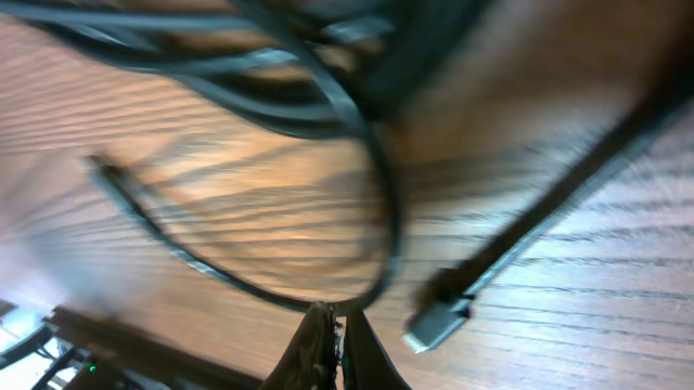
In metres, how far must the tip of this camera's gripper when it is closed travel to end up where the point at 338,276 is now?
0.035

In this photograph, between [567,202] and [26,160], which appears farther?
[26,160]

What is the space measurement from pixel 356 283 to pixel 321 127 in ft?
0.209

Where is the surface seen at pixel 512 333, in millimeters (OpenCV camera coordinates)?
(53, 44, 110)

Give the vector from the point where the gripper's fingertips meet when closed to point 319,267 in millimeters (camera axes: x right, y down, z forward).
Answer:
(-9, -8, 36)

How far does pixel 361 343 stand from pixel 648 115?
0.065 meters

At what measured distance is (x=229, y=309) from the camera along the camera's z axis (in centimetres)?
19.6

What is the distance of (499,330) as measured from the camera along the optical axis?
4.42 inches

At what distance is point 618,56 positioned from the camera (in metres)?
0.056

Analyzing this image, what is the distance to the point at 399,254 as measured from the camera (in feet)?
0.354

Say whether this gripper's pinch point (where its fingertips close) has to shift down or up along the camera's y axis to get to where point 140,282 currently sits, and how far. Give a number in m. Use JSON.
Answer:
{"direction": "down", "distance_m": 0.024}

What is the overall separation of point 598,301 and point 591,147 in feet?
0.152

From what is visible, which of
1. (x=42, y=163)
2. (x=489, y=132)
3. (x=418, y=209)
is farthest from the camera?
(x=42, y=163)

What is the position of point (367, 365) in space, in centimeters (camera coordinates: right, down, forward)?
(0.4, 3.0, 6.2)

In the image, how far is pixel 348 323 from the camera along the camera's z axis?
79 millimetres

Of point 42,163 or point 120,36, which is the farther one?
point 42,163

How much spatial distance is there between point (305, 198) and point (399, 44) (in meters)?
0.056

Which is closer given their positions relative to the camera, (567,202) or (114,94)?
(567,202)

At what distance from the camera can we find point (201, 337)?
256 mm

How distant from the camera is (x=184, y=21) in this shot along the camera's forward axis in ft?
0.273

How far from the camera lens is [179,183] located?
13.3 cm

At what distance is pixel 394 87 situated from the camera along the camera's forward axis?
7.4 cm

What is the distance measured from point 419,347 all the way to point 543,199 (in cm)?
6.3

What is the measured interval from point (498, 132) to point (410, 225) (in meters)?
0.037

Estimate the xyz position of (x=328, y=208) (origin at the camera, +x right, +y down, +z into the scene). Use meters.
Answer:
(-0.005, 0.005, 0.108)

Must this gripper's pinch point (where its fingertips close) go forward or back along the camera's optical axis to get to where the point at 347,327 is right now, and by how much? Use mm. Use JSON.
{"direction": "back", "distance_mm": 17}

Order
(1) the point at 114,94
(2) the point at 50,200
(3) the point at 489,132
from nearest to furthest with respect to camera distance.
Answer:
(3) the point at 489,132 < (1) the point at 114,94 < (2) the point at 50,200
